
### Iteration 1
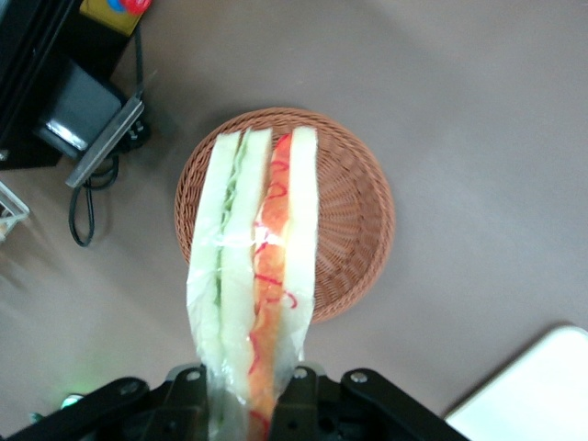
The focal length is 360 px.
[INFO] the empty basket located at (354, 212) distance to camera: 0.495 m

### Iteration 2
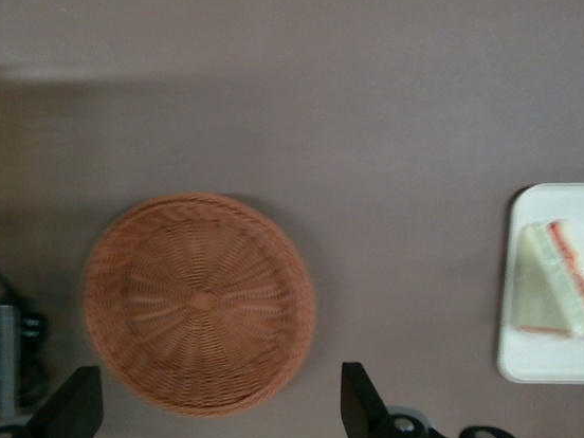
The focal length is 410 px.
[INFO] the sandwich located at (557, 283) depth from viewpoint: 0.488 m
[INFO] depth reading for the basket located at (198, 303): 0.543 m
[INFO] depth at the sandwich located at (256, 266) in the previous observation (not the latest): 0.131 m
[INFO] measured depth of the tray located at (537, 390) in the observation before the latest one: 0.528 m
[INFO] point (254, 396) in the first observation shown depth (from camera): 0.112 m
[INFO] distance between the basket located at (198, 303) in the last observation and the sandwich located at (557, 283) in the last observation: 0.442 m
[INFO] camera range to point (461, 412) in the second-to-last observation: 0.553 m
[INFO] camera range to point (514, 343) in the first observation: 0.521 m
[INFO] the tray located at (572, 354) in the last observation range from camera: 0.556 m
